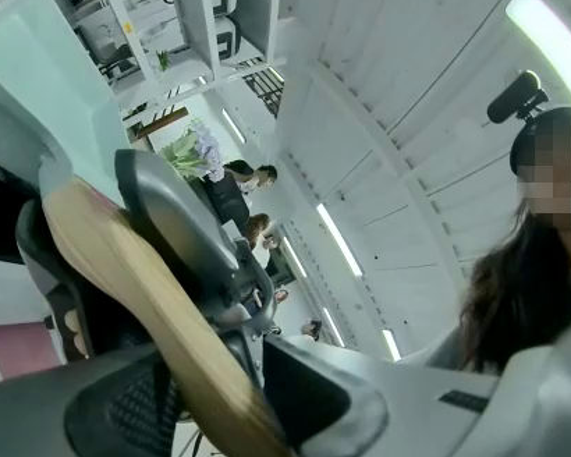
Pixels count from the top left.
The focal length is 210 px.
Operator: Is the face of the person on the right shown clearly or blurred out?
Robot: The person's face is blurred out with a blocky pixel pattern.
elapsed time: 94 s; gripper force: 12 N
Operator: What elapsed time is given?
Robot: 94 s
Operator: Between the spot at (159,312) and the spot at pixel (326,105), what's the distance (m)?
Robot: 3.00
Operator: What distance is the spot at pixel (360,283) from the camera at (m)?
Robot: 3.88
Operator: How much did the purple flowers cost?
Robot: The photo doesn't show what the flowers cost, so I can't tell.
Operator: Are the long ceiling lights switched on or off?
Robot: The long ceiling lights are switched on.
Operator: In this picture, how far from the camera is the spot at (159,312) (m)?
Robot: 0.07
